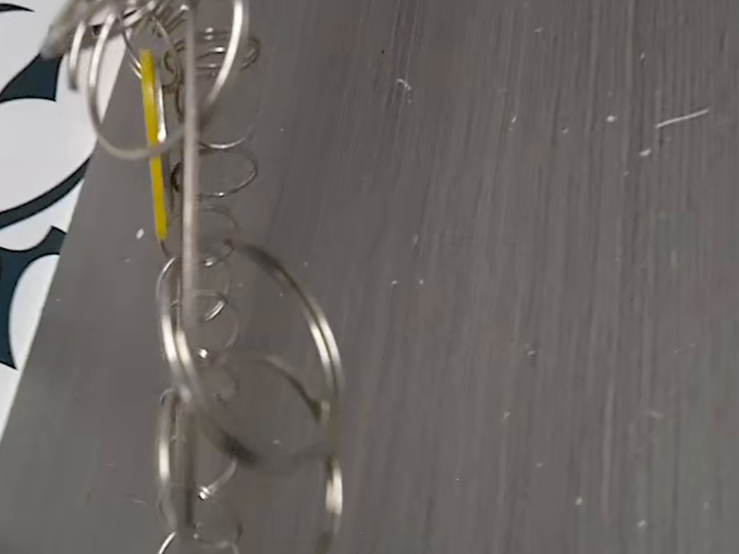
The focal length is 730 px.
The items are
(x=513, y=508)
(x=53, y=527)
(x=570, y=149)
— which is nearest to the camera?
(x=513, y=508)

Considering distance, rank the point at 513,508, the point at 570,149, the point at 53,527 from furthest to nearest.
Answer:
the point at 53,527, the point at 570,149, the point at 513,508

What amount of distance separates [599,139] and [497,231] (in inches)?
1.98

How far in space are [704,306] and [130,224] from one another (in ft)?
1.189

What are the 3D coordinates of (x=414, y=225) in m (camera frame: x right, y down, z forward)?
(0.017, -0.023, 0.362)

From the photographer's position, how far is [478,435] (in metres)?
0.308

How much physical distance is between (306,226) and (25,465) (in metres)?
0.264

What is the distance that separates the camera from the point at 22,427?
49.4 centimetres

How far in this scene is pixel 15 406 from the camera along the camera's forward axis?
0.514m

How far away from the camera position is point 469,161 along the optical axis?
359 millimetres

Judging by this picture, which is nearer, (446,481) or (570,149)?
(446,481)

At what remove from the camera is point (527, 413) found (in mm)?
300

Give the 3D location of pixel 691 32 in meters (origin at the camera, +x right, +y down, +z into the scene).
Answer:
(0.118, -0.089, 0.323)

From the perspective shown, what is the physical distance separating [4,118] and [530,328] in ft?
1.517

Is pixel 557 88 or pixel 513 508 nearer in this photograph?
pixel 513 508

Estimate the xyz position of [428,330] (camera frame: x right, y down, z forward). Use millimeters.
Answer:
(22, 21, 337)

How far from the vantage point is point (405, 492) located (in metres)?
0.314

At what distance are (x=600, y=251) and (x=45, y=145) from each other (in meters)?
0.468

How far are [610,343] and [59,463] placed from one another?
340 millimetres

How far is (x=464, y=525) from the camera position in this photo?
0.297 metres

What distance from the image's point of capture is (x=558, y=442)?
291 mm

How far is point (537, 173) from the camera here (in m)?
0.337

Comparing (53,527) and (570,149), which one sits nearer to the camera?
(570,149)
